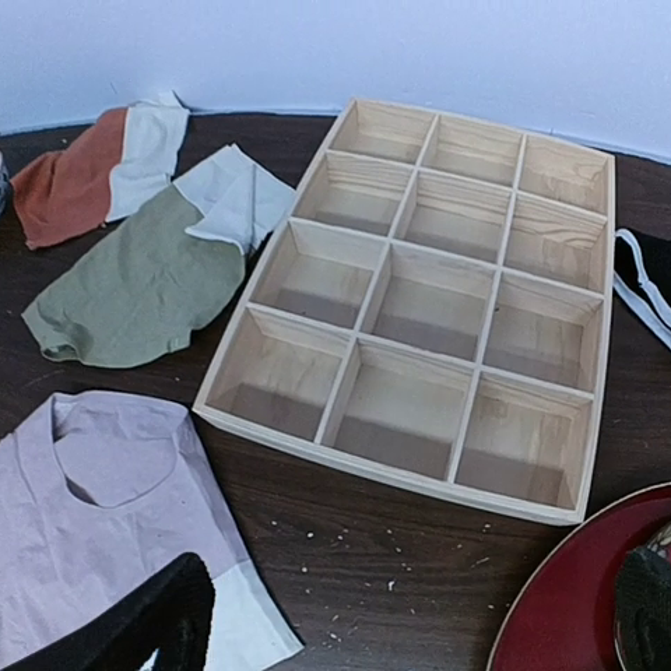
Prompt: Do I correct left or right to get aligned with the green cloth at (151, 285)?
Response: Left

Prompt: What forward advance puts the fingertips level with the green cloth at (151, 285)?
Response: 31.4 centimetres

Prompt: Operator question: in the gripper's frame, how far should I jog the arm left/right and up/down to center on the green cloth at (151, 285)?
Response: 23.6 centimetres left, 2.9 centimetres down

